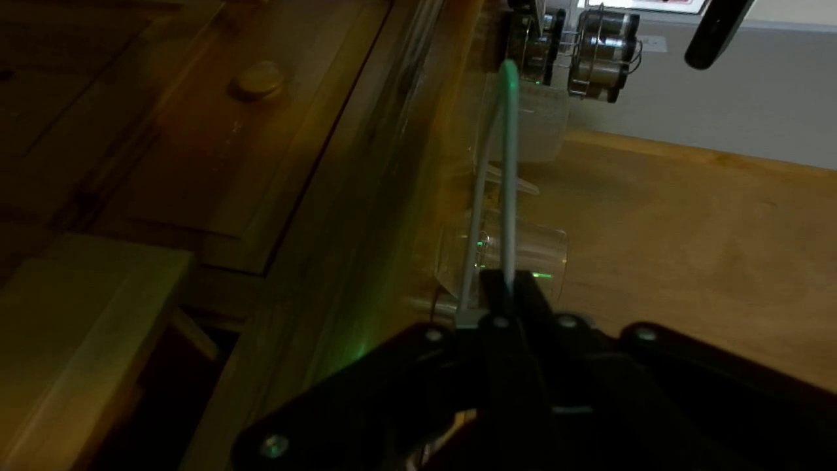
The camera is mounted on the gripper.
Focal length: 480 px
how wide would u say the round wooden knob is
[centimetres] 4cm
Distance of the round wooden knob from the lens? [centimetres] 45cm
